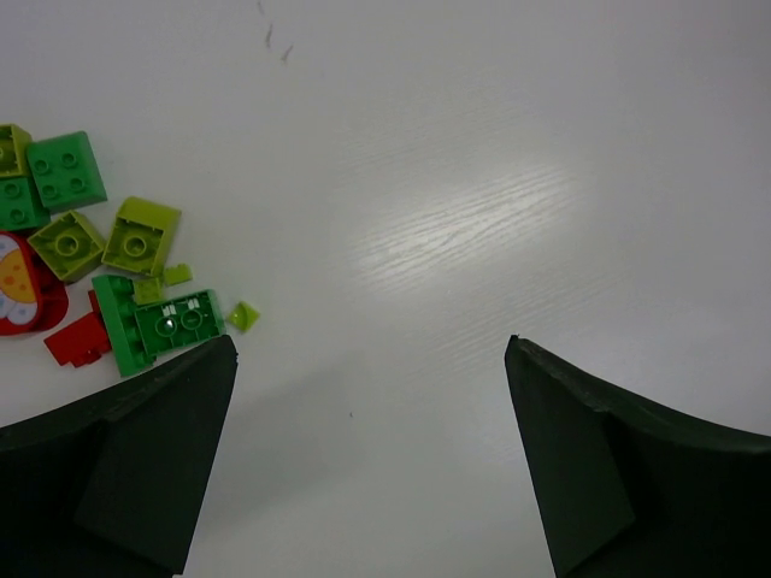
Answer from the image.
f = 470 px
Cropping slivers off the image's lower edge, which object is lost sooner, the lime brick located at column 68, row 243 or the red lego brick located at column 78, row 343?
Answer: The red lego brick.
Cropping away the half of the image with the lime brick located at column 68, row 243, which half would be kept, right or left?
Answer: Right.
